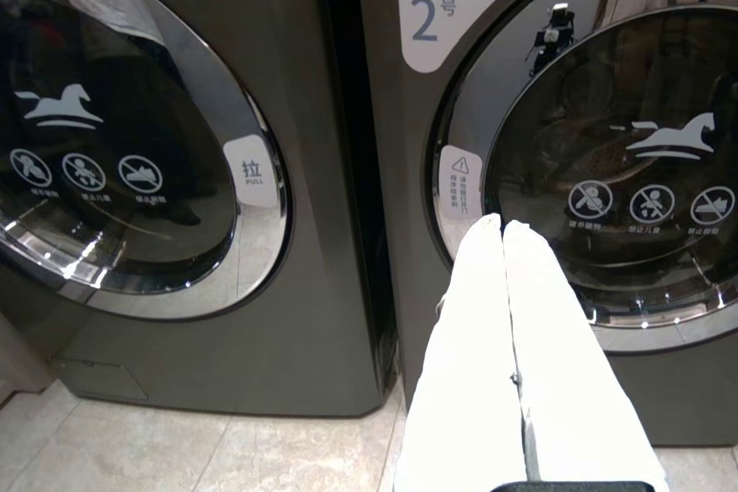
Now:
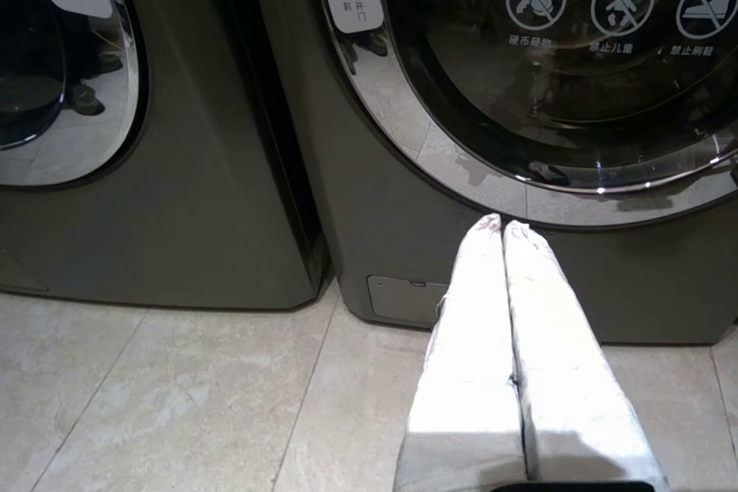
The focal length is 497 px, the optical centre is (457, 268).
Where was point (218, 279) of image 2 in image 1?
[302, 391]
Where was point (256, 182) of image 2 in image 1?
[351, 314]
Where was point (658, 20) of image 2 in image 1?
[677, 213]
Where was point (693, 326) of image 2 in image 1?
[715, 429]
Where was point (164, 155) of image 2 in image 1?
[283, 296]
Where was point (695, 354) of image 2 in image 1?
[718, 455]
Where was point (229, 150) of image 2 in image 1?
[336, 292]
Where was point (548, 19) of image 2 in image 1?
[599, 212]
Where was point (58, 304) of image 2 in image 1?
[152, 412]
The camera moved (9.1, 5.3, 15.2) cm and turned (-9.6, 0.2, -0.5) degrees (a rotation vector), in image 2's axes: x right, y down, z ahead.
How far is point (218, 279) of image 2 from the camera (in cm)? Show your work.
Match in image 1: (302, 391)
Lens distortion: small
Corrected for the turn = (302, 391) rotated by (9.6, -0.2, 0.5) degrees = (304, 304)
Parallax in x = 304 - 218 = 86 px
Pixels from centre = 304 - 457 = -153 px
Depth = (focal length * move right - pixels from centre * move ahead) / parallax = (497 * 9.1 - (-153) * 15.2) / 86 = (4522.7 - (-2325.6)) / 86 = 6848.3 / 86 = 79.6 cm
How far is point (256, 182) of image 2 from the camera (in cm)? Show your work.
Match in image 1: (351, 314)
Lens distortion: small
Corrected for the turn = (351, 314) rotated by (9.6, -0.2, 0.5) degrees = (349, 230)
Parallax in x = 349 - 256 = 93 px
Pixels from centre = 349 - 457 = -108 px
Depth = (focal length * move right - pixels from centre * move ahead) / parallax = (497 * 9.1 - (-108) * 15.2) / 93 = (4522.7 - (-1641.6)) / 93 = 6164.3 / 93 = 66.3 cm
